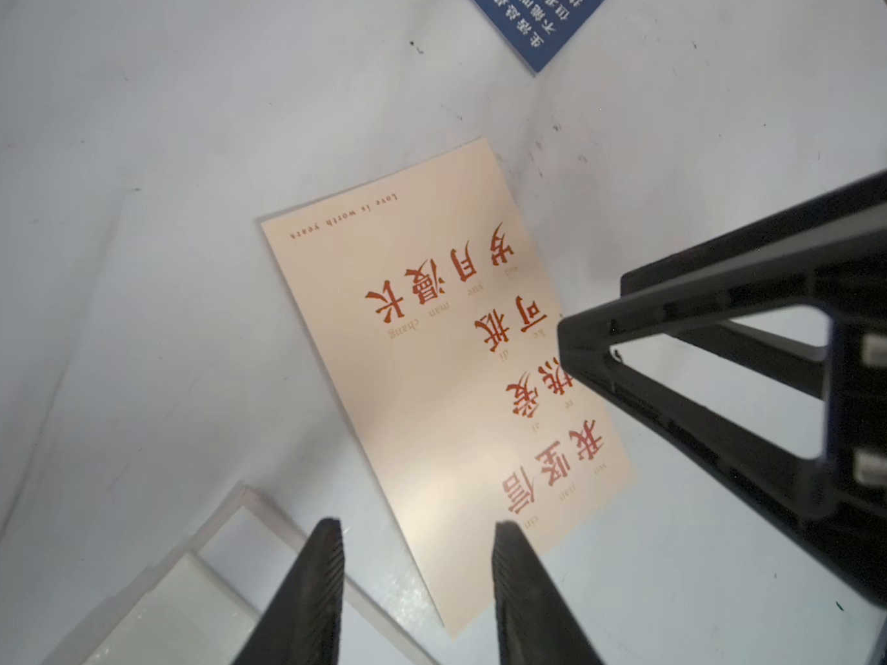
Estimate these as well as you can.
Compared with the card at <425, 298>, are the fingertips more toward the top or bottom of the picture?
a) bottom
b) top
a)
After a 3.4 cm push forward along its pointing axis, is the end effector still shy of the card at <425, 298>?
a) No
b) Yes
b)
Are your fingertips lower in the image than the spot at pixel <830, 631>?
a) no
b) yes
a)
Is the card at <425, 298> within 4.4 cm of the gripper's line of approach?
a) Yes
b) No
a)
